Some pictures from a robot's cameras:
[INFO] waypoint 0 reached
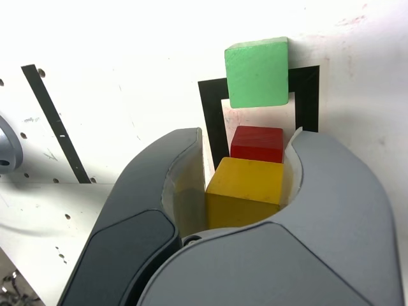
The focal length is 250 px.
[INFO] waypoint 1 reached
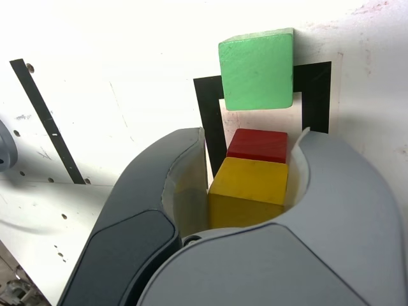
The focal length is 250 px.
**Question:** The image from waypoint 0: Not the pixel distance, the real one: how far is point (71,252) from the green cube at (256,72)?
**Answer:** 43.1 cm

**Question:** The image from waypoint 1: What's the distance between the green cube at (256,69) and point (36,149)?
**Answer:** 28.8 cm

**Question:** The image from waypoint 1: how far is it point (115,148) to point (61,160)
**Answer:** 8.9 cm

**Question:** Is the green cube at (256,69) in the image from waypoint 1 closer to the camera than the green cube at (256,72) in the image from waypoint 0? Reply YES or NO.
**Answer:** YES

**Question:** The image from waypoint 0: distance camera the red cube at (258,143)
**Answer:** 18.8 cm

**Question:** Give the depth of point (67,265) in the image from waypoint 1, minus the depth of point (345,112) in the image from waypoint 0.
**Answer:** 24.9 cm

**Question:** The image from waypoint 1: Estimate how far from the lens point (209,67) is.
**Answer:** 18.7 cm

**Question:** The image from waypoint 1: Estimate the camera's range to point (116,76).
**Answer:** 21.7 cm

